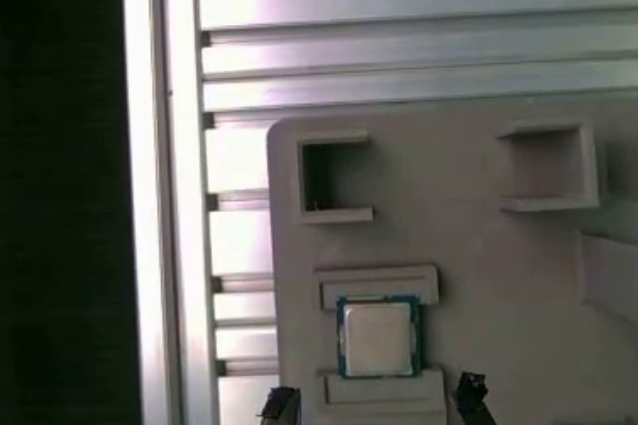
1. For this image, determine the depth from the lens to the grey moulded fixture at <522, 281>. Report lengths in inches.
12.4 inches
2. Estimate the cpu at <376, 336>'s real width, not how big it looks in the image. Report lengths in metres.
0.036 metres
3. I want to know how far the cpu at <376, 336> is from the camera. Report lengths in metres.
0.303 metres
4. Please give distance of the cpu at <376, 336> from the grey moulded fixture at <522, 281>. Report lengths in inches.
2.9 inches
